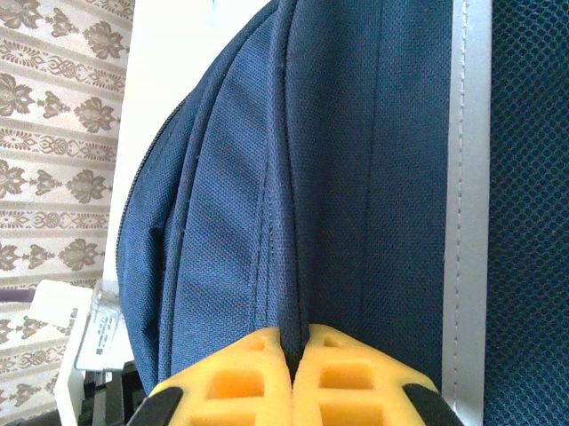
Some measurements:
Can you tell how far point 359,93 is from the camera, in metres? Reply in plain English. From the viewpoint of this photo, point 359,93 is 0.105 metres away.
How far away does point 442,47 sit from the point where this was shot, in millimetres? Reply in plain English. The camera is separated from point 442,47 by 100 millimetres.
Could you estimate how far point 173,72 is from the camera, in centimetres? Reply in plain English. Point 173,72 lies at roughly 51.4 centimetres from the camera.
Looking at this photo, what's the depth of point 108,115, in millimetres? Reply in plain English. In camera coordinates, point 108,115 has a depth of 688 millimetres.
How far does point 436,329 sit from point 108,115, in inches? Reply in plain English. The real-world distance between point 108,115 and point 436,329 is approximately 29.6 inches.
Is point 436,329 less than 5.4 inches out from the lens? Yes
